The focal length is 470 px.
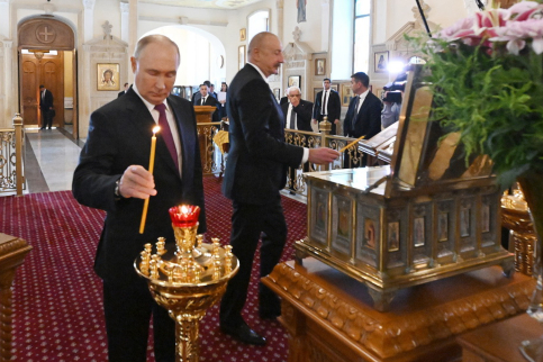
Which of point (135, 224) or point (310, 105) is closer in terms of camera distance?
point (135, 224)

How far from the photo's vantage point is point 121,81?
14.5m

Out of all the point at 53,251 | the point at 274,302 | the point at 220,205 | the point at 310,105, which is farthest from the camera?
the point at 310,105

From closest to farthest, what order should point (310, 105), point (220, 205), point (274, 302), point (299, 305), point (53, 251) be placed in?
point (299, 305) → point (274, 302) → point (53, 251) → point (220, 205) → point (310, 105)

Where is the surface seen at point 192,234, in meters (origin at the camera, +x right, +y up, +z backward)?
(-0.24, -0.15, -1.38)

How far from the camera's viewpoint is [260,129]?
2806mm

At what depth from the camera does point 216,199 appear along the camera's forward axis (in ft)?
21.7

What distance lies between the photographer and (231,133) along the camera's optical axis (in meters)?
2.93

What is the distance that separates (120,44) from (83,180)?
14269 mm

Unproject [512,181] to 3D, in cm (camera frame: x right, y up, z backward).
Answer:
(51, 1, -112)

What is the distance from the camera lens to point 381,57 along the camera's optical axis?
10202 mm

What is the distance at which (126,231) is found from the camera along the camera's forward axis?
5.97ft

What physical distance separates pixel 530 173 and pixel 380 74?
31.6 feet

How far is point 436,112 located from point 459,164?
1.52ft

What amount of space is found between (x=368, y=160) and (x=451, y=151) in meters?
4.44

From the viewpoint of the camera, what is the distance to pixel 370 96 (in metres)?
7.34

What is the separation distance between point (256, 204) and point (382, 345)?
162 cm

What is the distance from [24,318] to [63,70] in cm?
1605

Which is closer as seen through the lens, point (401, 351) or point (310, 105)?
point (401, 351)

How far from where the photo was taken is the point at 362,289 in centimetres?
170

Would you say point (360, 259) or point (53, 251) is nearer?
point (360, 259)

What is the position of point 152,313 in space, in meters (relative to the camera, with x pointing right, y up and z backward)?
(-0.55, -0.59, -2.15)

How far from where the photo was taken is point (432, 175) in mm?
1552
